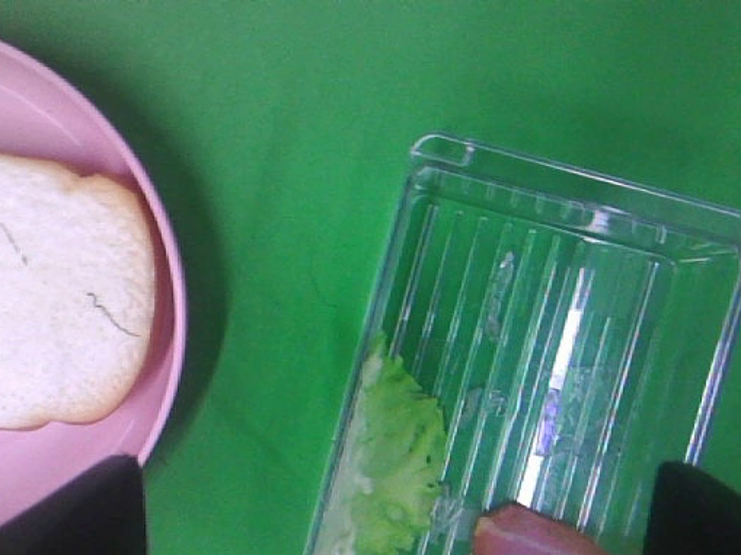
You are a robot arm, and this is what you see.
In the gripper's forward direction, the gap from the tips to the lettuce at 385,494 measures 160 millimeters.
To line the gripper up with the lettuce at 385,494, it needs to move 3 millimeters left.
